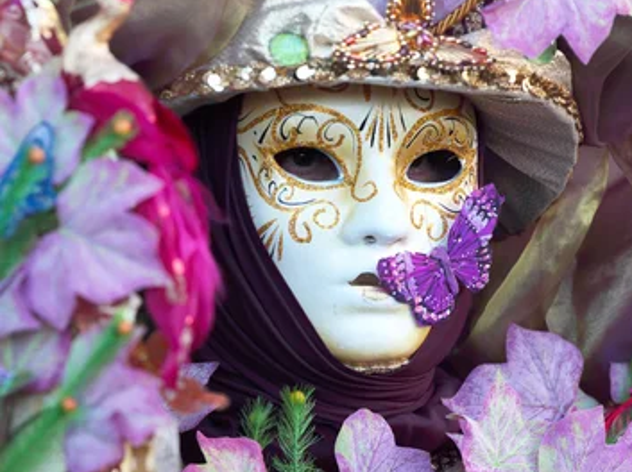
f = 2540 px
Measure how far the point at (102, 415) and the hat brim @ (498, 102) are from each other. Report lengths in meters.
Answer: 0.522 m
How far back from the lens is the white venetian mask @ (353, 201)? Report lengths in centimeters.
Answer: 175.0 cm
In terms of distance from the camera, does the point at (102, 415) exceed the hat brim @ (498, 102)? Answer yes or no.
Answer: no
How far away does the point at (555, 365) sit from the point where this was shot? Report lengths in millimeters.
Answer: 1901 mm
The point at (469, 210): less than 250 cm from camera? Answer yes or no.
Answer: yes
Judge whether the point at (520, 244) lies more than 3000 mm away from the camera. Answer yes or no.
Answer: no
